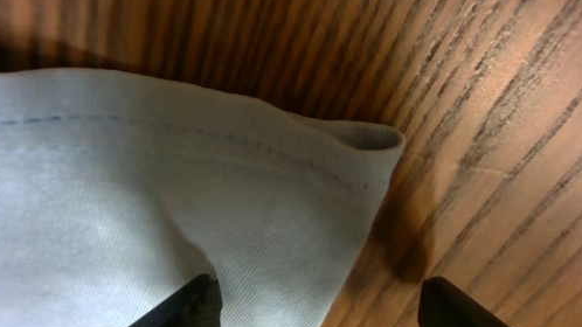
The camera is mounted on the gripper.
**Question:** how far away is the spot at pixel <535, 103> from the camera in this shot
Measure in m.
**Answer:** Roughly 0.070 m.

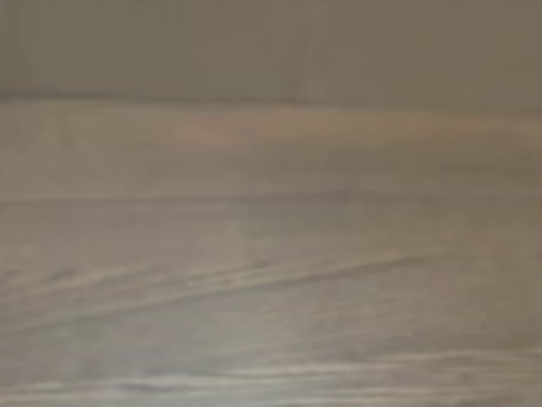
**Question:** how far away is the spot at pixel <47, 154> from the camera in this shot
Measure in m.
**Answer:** Roughly 0.775 m.

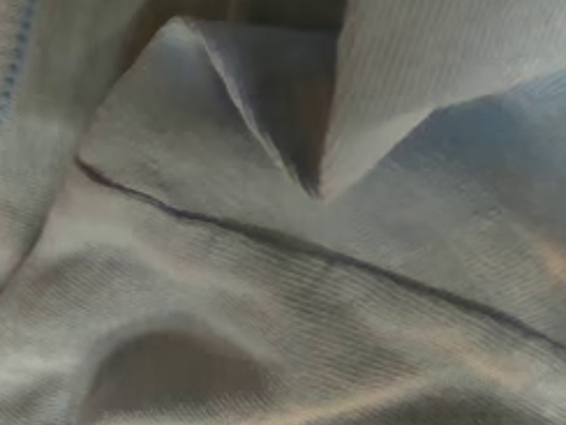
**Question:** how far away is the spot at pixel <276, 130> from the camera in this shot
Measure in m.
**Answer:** Roughly 0.116 m.

